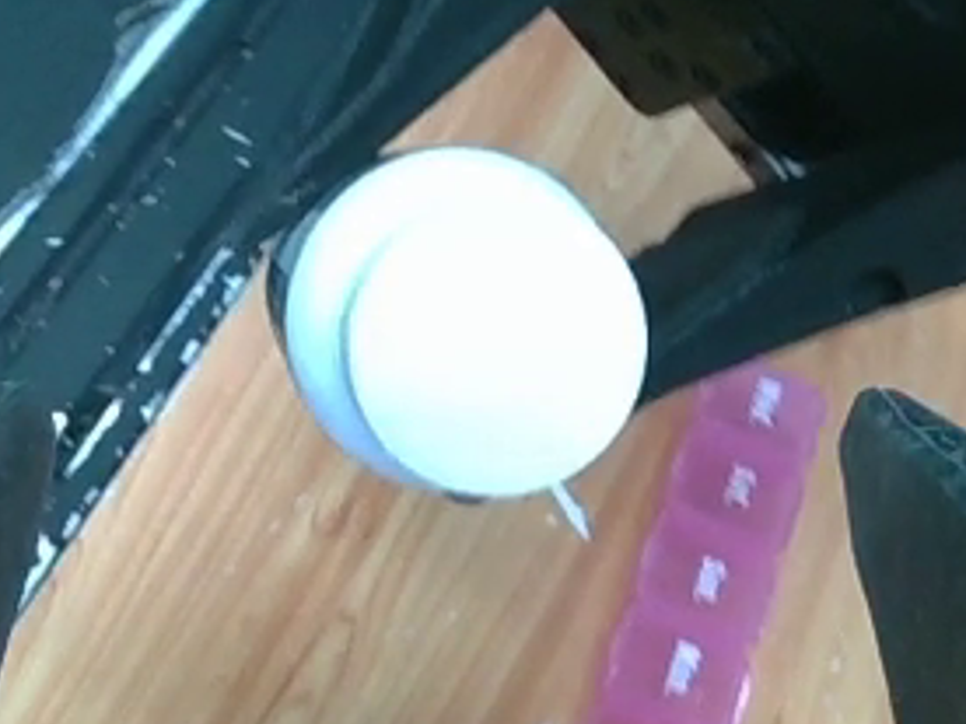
how wide the white cap is in centimetres? Answer in JSON.
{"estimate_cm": 4.8}
Tell me the distance from the camera to the white cap. (in centimetres) Answer in JSON.
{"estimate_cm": 17.0}
